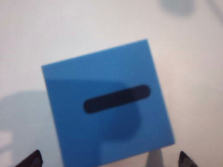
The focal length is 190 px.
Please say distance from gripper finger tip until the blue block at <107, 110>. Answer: approx. 2.6 cm
